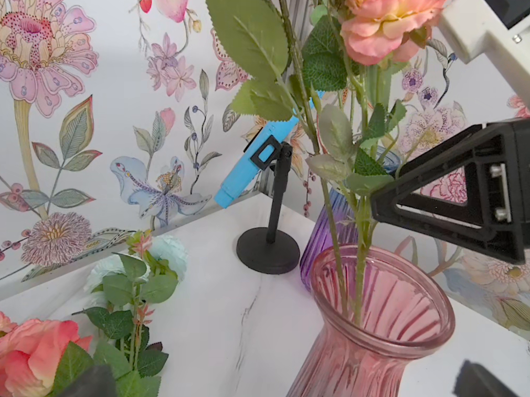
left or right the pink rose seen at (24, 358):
Left.
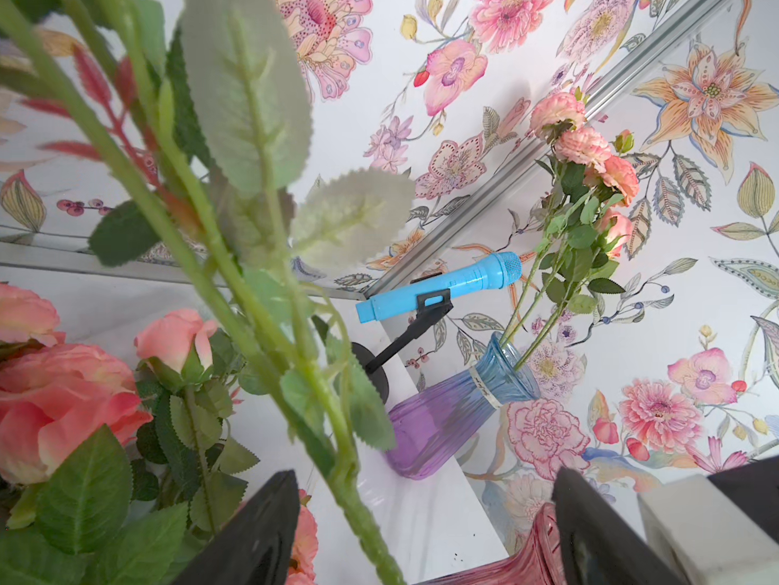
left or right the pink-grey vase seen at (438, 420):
Right.
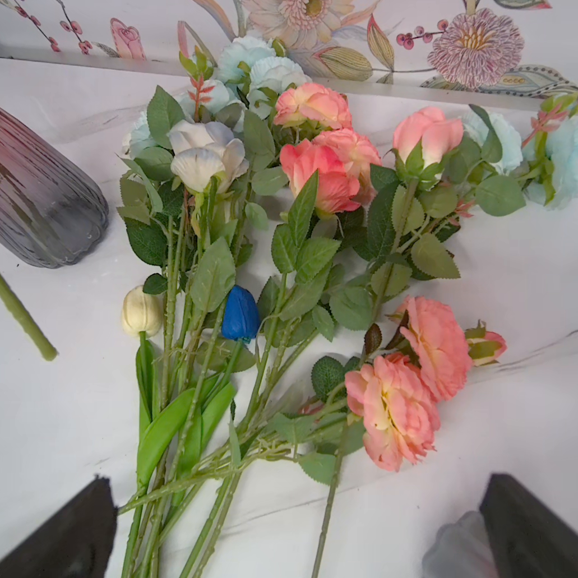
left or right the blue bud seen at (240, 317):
Left.
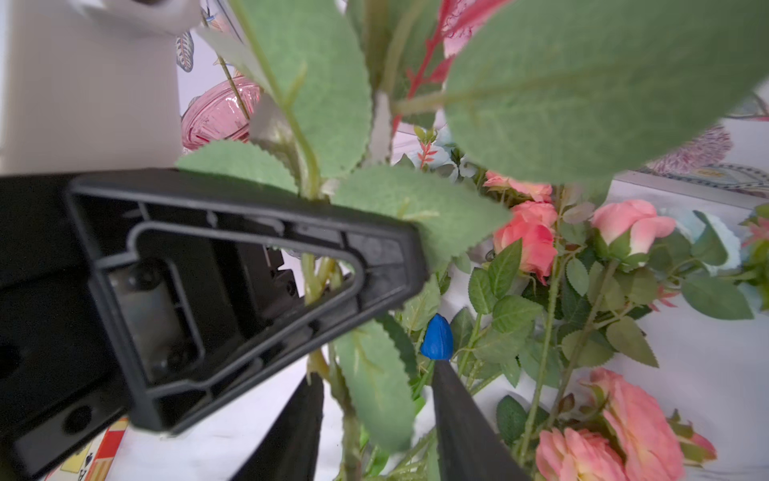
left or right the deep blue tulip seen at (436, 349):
Right.
